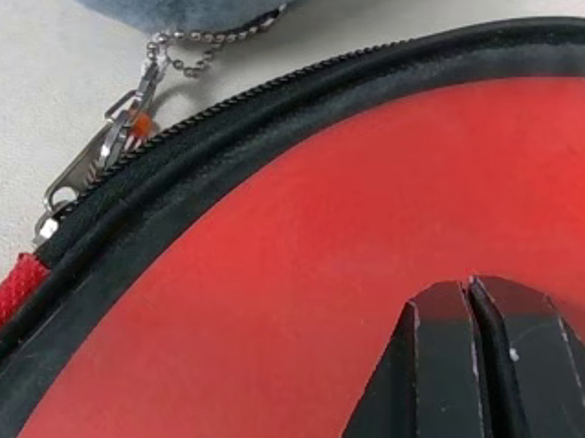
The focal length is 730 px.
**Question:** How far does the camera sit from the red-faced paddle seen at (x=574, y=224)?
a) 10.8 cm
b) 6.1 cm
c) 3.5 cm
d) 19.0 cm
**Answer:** a

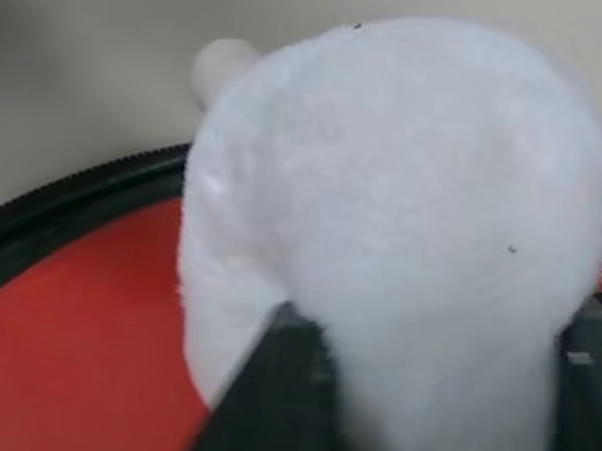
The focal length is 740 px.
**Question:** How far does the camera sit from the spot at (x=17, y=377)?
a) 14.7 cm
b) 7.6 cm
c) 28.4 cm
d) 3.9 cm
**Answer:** a

